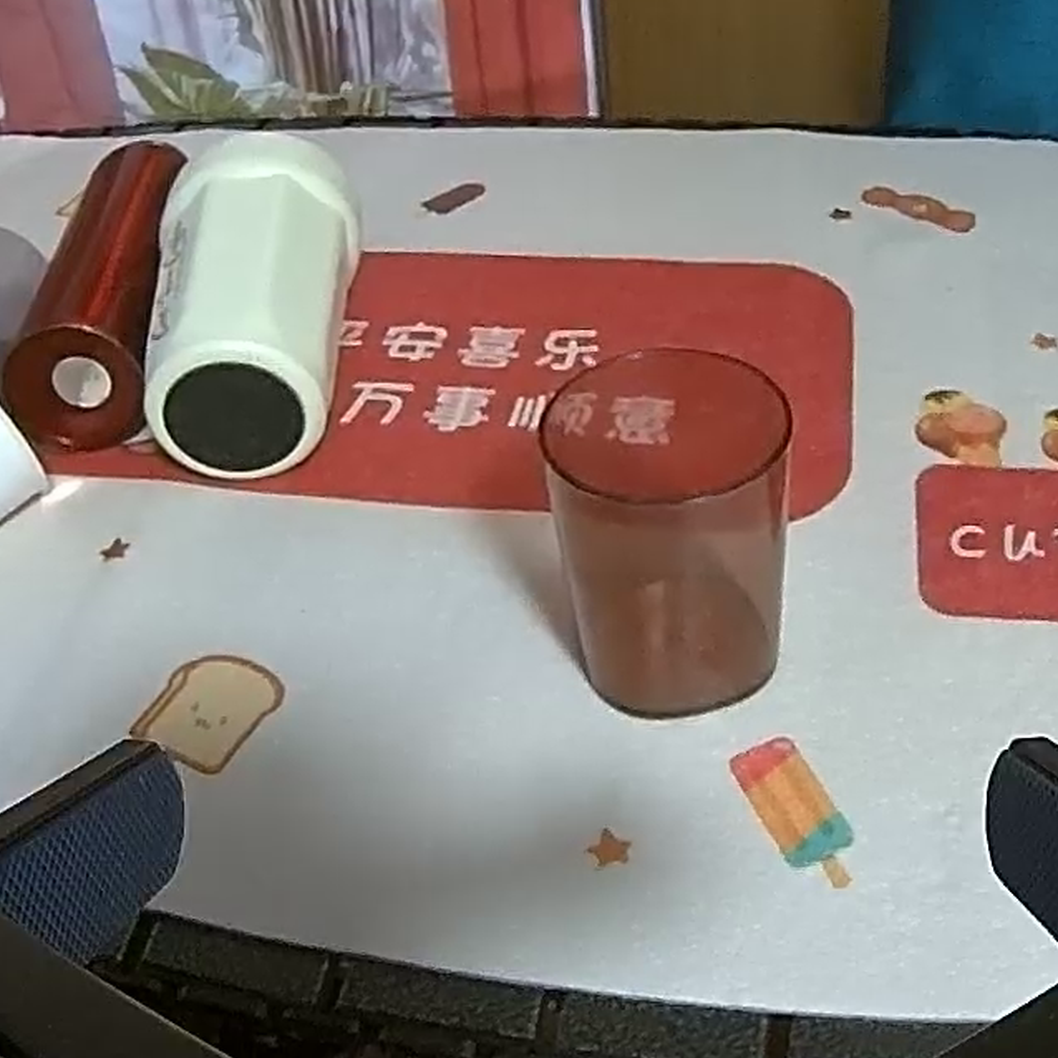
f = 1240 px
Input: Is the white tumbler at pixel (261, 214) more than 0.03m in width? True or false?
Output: true
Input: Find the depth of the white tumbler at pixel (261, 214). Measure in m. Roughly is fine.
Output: 0.47
